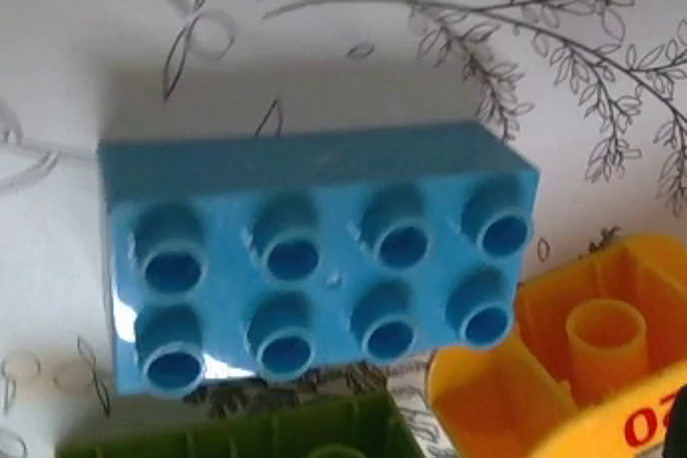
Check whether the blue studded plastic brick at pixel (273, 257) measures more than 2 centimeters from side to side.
yes
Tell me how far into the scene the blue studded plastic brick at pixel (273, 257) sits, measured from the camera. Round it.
Approximately 11 centimeters.
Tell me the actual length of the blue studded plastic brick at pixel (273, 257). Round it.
Probably 6 centimeters.
